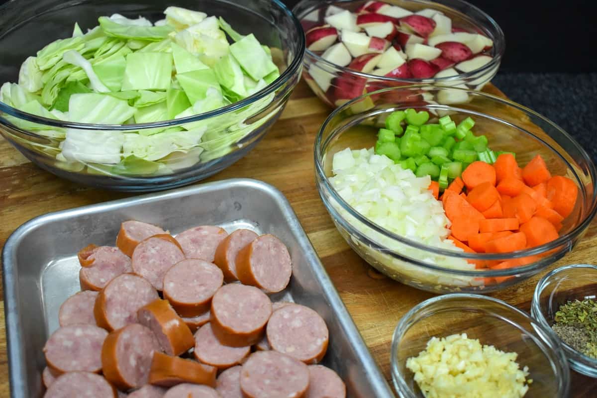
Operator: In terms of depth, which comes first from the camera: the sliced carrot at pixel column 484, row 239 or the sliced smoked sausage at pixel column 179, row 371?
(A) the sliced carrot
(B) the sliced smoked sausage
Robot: B
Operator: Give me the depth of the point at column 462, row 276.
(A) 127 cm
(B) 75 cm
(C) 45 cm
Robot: C
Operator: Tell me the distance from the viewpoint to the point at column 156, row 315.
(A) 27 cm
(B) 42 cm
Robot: B
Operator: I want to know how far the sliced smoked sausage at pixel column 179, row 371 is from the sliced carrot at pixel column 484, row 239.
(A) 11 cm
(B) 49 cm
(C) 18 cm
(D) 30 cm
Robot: C
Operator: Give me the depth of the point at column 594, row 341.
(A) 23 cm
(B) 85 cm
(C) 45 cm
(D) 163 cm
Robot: C
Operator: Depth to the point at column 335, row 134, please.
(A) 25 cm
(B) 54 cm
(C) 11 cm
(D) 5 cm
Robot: B
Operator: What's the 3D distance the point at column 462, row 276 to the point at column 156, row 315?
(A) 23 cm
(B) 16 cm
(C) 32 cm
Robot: B
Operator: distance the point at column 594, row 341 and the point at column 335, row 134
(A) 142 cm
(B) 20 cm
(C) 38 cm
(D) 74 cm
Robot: B
